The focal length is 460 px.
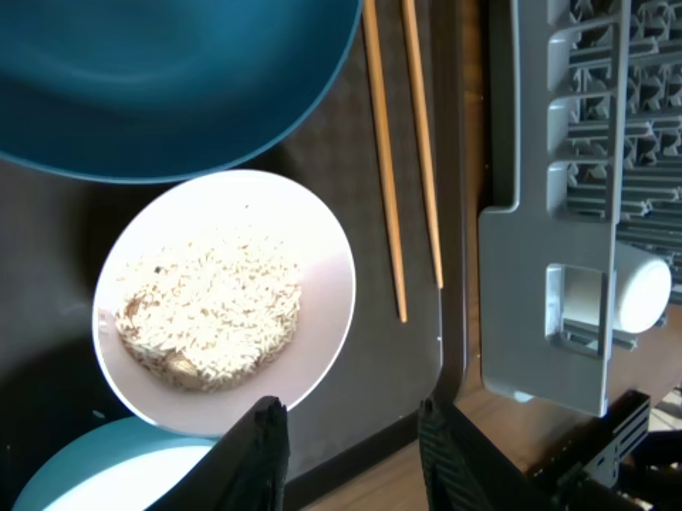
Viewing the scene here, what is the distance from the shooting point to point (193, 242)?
0.717ft

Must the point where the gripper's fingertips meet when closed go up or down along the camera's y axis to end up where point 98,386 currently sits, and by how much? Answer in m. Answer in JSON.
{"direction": "down", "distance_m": 0.028}

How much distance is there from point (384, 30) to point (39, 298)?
23.5 cm

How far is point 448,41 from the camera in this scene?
30.5 cm

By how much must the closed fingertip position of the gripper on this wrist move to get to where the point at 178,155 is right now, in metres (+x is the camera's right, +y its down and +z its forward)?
(-0.066, -0.074, 0.092)

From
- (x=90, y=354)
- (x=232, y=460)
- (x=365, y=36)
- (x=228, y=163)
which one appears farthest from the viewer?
(x=365, y=36)

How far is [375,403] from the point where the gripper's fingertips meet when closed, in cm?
24.3

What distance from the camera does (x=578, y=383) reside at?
32.5 centimetres

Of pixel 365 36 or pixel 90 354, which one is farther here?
pixel 365 36

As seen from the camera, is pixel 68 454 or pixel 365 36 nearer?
pixel 68 454

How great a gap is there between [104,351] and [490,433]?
1.162ft

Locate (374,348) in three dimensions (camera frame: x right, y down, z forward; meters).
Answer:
(0.023, 0.064, 0.317)

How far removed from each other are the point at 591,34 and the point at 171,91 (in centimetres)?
24.4

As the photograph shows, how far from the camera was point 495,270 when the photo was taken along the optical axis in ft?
1.170

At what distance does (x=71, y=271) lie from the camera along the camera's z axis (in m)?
0.205

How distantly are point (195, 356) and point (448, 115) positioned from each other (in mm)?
225

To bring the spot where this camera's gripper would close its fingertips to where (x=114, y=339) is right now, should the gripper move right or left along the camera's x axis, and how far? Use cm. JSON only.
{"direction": "left", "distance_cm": 9.6}

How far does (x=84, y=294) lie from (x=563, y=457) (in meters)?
0.504

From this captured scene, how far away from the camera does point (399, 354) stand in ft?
1.088

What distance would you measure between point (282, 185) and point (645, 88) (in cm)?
43.0

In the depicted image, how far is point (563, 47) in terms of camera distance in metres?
0.280

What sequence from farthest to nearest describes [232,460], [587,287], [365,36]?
[587,287]
[365,36]
[232,460]

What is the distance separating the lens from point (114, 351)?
0.192 metres

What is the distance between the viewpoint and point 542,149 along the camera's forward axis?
30.3cm

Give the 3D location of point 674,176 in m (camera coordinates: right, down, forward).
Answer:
(0.289, -0.068, 0.392)

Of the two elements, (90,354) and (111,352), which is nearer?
(111,352)

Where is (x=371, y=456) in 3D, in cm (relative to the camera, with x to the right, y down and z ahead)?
(2.2, 14.4, 32.9)
